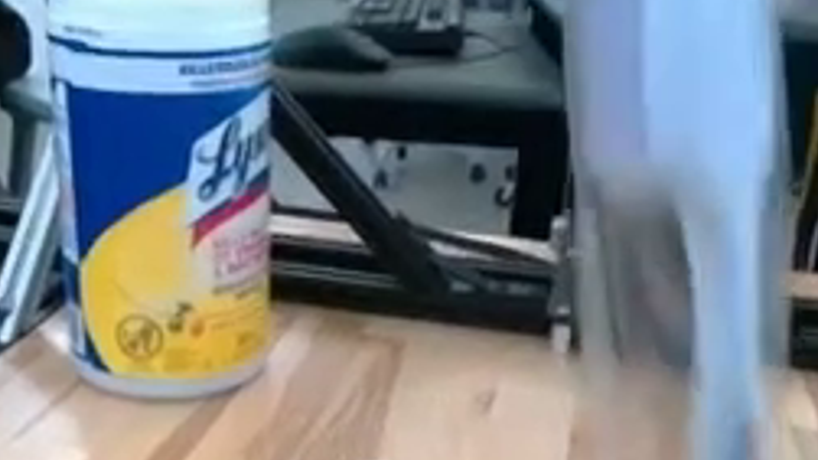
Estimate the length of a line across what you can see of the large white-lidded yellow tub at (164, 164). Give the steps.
Real size ~ 9.9 cm
Edges: (62, 179), (267, 175)
Size in pixels = sqrt((267 - 62)**2 + (179 - 175)**2) = 205 px
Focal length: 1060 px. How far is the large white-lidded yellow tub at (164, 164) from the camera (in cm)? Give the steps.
Depth = focal length * real size / size in pixels = 1060 * 9.9 / 205 = 51.2 cm
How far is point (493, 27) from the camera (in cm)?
124.9
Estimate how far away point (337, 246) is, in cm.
71.4
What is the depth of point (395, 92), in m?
0.996
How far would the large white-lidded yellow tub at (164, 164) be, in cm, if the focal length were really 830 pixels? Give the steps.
Depth = focal length * real size / size in pixels = 830 * 9.9 / 205 = 40.1 cm
